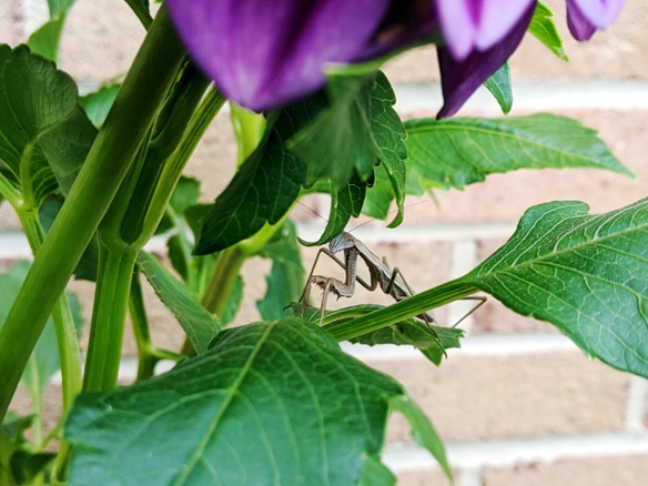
* **sensor-to-brick at 512,395 distance (inches):** 27.7
* **true distance the green leaf at 500,149 to the brick at 512,395 (inches):** 10.6
* **depth to the thick green stalk at 58,317 (inches):** 15.7
